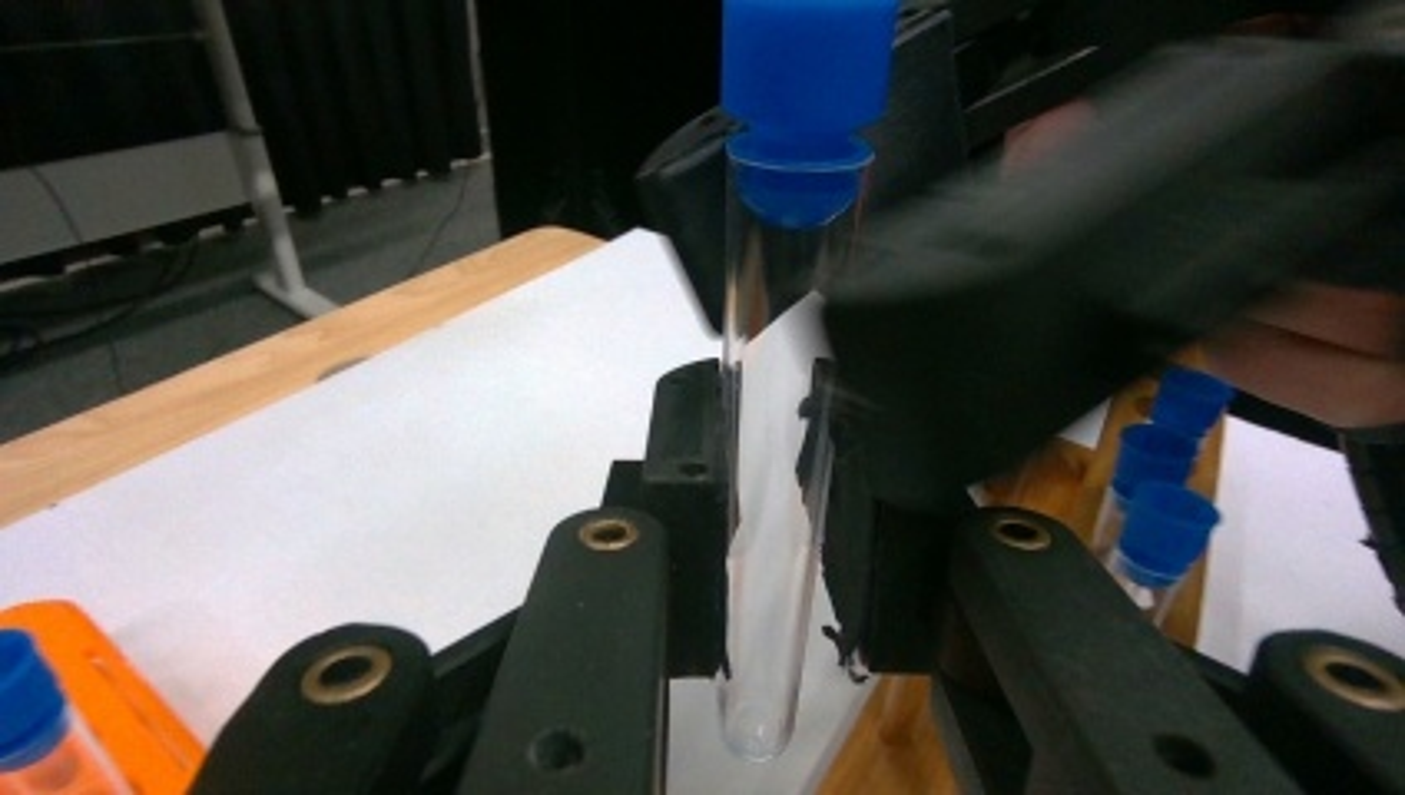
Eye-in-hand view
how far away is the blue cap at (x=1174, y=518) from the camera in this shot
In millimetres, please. ~150 mm.
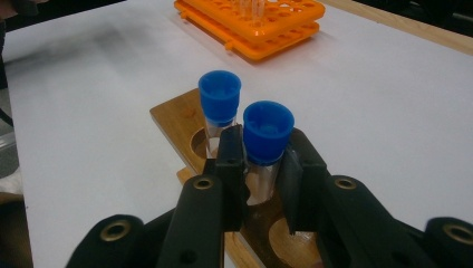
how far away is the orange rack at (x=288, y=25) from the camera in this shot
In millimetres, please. ~295 mm.
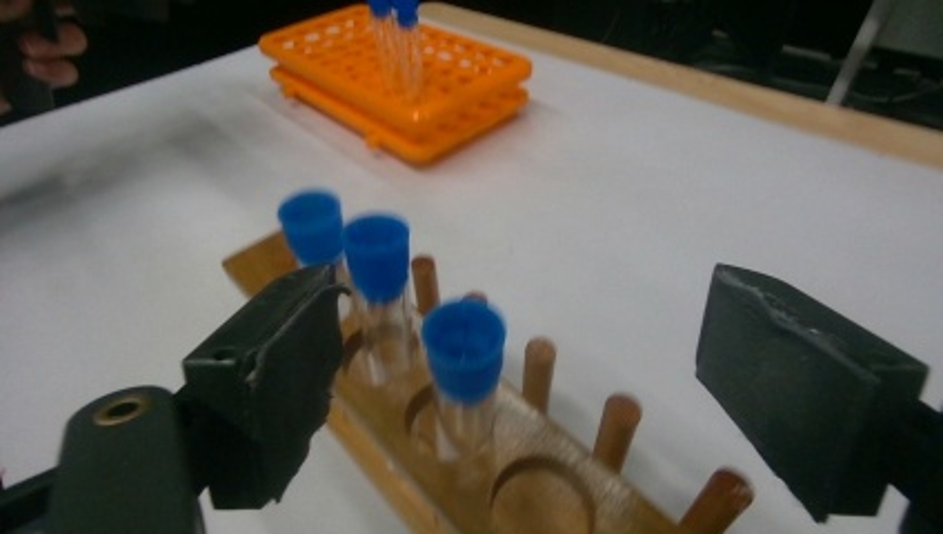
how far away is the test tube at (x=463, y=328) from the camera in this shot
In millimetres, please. ~97 mm.
